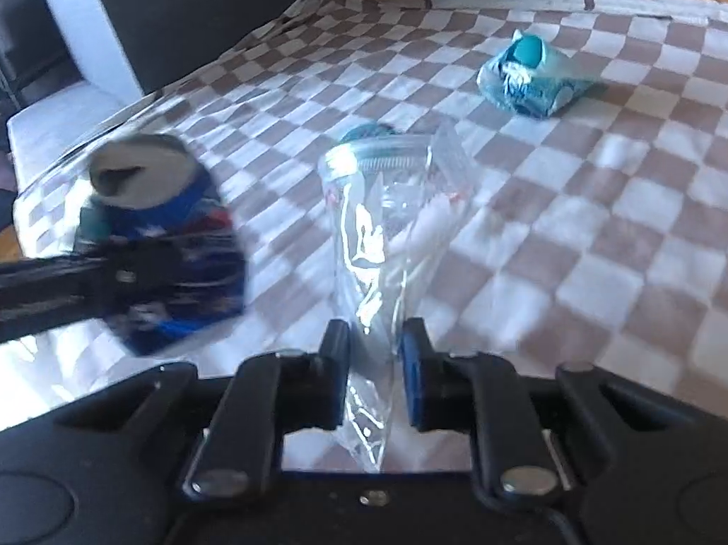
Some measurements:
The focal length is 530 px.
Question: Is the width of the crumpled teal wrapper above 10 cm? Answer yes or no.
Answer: no

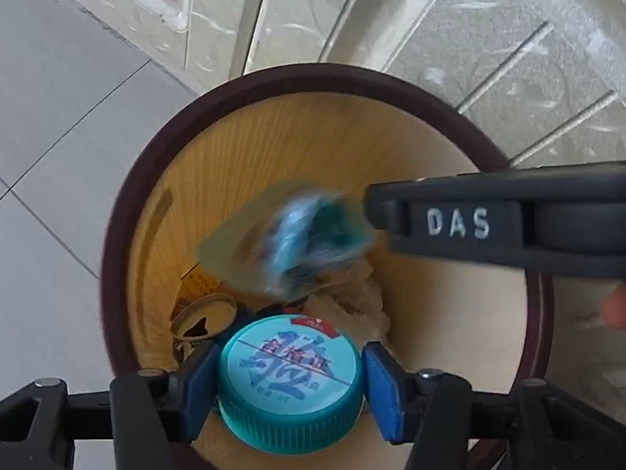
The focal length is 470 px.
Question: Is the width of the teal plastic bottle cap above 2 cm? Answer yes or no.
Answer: yes

